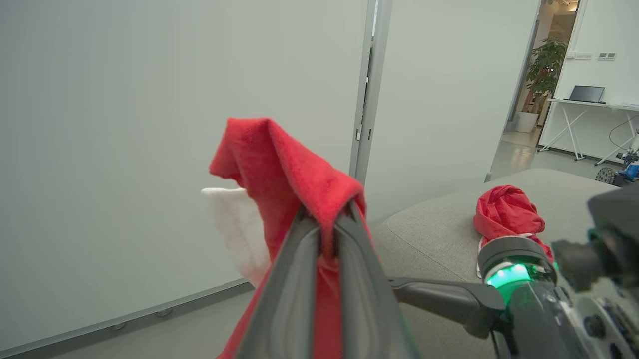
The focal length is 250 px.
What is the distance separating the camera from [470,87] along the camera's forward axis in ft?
3.143

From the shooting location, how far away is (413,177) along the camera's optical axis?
38.38 inches

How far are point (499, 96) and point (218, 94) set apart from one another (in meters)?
1.231

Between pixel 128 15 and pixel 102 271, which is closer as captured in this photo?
pixel 128 15

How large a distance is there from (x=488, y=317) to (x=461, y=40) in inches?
38.69

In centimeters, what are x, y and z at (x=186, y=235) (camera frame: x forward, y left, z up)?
(56.7, 31.2, -15.0)

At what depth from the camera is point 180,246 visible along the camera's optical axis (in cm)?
56.8

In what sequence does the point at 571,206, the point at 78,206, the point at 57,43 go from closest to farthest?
the point at 57,43 → the point at 78,206 → the point at 571,206

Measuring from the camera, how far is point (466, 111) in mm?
1003

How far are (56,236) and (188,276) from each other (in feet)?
0.920

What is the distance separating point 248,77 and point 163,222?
372 mm

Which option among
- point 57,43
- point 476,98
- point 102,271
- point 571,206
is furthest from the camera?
point 476,98

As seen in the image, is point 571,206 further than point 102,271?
Yes

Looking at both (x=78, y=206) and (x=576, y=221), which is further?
(x=576, y=221)

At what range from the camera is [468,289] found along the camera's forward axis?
0.451ft

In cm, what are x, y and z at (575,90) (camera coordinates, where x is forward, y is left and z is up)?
(285.7, -319.2, 101.8)

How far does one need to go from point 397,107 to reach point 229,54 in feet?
1.746

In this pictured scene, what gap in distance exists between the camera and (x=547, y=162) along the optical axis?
270.7 centimetres

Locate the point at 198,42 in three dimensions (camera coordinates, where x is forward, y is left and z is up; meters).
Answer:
(0.451, 0.229, 0.246)

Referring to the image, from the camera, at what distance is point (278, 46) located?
534mm

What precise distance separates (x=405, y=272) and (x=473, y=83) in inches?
34.17

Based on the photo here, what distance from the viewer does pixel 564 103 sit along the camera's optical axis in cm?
297.9

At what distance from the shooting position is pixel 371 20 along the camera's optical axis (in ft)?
2.080
